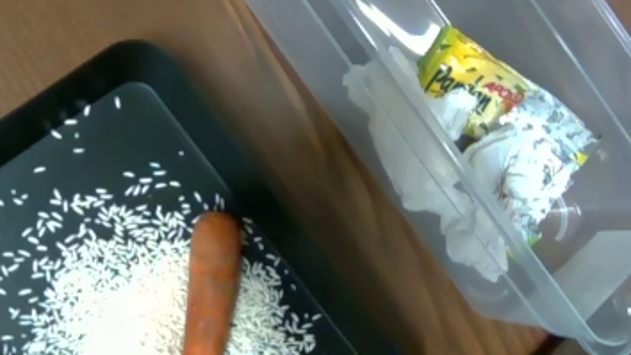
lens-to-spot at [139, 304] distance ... 31.2 cm
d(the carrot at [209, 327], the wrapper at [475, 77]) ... 21.9 cm
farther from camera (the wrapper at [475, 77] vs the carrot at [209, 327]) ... the wrapper
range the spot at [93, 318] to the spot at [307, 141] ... 16.5 cm
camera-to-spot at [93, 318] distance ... 30.2 cm
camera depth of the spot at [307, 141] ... 36.5 cm
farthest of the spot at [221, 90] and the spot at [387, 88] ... the spot at [221, 90]
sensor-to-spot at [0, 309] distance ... 28.7 cm
